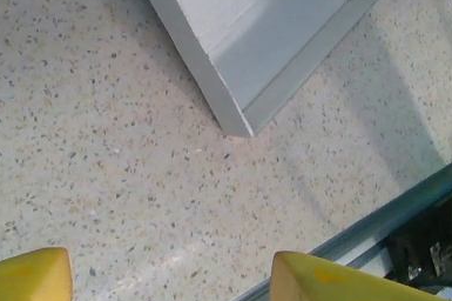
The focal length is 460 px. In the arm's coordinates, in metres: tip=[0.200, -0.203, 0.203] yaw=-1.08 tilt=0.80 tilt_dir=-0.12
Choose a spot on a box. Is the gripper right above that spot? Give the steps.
Box: pixel (270, 13)
Going straight down, the gripper lands at: (2, 211)
Error right in the picture ≈ 0.201 m
Error up in the picture ≈ 0.151 m
Picture right, in the arm's axes = (cos(yaw), sin(yaw)) = (cos(-1.08), sin(-1.08)) = (0.471, -0.882)
Picture up, in the arm's axes = (-sin(yaw), cos(yaw)) = (0.882, 0.471)
Move = error right × picture right + error up × picture up = 0.201 × (0.471, -0.882) + 0.151 × (0.882, 0.471) = (0.228, -0.106) m
New position = tip + move = (0.200, -0.203) + (0.228, -0.106) = (0.428, -0.309) m
Distance to move = √(0.228² + (-0.106)²) = 0.251 m
Lined up (within 0.02 m)? 0.251 ≥ 0.02, so no
